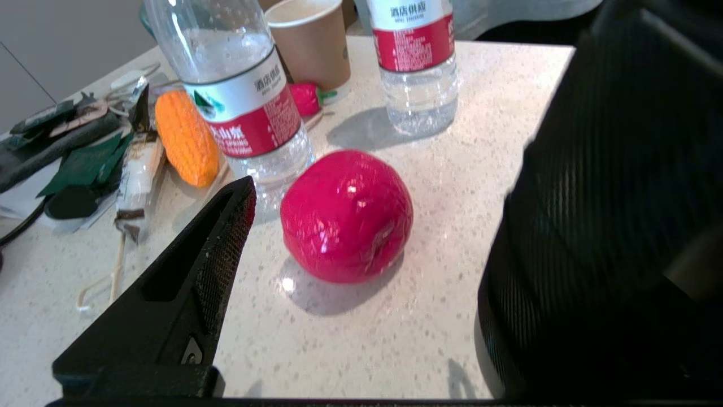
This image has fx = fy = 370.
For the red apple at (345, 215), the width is 0.077 meters.
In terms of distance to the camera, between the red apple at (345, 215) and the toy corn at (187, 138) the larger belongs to the toy corn.
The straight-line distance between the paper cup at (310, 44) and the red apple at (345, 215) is 0.224 meters.
